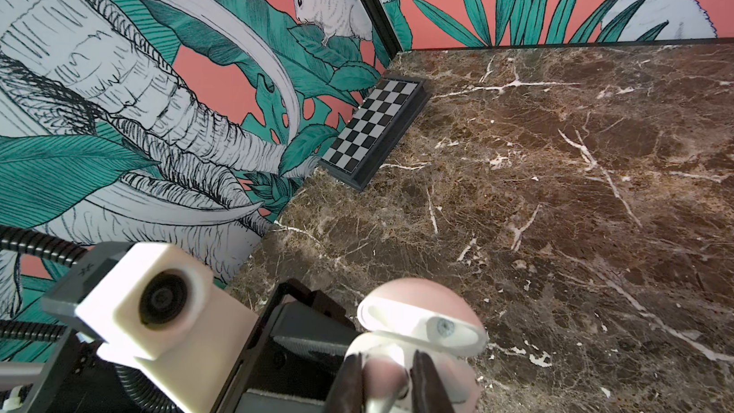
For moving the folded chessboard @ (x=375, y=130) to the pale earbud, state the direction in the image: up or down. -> down
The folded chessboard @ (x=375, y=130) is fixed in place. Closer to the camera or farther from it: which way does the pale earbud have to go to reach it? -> farther
